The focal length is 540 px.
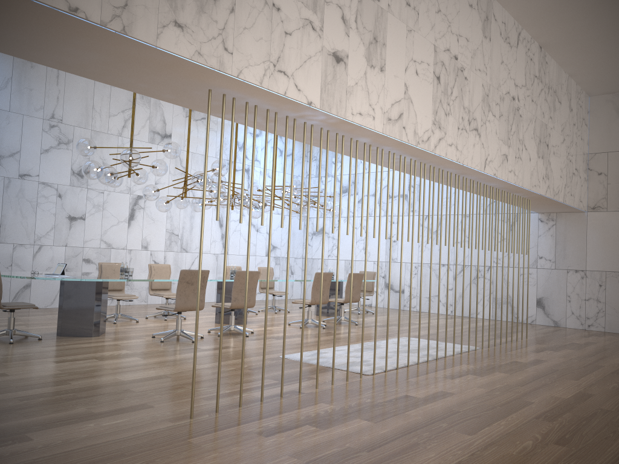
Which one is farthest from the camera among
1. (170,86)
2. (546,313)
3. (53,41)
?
(546,313)

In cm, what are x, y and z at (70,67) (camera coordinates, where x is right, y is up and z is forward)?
(-172, 118, 385)

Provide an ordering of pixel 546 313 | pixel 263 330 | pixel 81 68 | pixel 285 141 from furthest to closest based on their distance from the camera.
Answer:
1. pixel 546 313
2. pixel 263 330
3. pixel 285 141
4. pixel 81 68

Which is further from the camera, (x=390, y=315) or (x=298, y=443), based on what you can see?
(x=390, y=315)

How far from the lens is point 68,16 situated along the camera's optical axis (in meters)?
3.01

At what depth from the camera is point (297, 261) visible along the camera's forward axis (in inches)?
645

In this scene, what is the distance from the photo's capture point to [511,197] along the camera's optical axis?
381 inches

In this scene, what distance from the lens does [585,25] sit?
8238 mm

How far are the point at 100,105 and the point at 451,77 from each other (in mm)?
8047

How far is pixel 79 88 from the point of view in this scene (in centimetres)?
1120

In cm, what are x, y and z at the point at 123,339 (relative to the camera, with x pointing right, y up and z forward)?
(-255, -147, 734)

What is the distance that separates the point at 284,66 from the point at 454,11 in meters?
3.36

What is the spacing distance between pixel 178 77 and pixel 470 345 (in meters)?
6.25

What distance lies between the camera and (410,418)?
417 centimetres

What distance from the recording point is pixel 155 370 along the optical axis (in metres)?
5.50

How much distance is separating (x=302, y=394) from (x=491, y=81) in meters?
5.15

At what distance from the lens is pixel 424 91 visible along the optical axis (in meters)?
6.01

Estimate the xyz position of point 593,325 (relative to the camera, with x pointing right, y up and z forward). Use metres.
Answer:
(5.94, -1.95, 11.20)

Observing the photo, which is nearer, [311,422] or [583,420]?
[311,422]

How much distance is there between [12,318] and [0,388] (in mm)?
2716

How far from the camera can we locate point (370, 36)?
17.1ft

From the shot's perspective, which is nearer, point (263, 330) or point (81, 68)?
point (81, 68)

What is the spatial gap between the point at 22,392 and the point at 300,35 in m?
3.73
